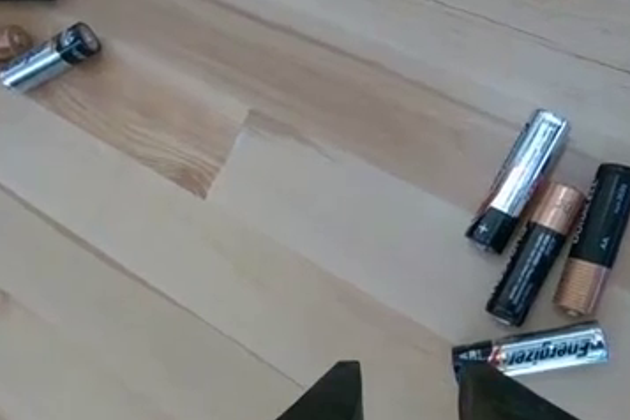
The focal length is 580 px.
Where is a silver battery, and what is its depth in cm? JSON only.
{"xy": [532, 352], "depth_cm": 18.6}
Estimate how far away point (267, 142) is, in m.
0.23
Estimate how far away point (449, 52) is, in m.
0.21
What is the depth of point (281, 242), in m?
0.23
